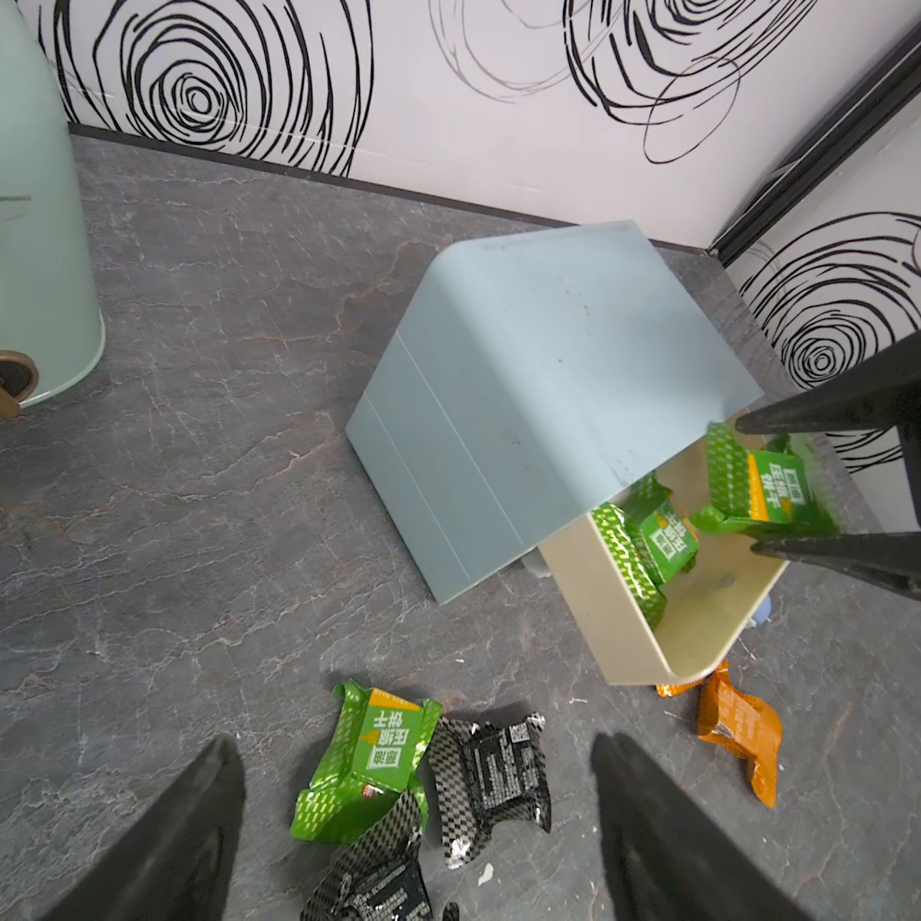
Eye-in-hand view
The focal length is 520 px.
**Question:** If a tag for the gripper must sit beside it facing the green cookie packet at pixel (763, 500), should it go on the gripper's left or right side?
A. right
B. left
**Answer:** A. right

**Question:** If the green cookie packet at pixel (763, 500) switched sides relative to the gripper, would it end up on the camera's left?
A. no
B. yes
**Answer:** B. yes

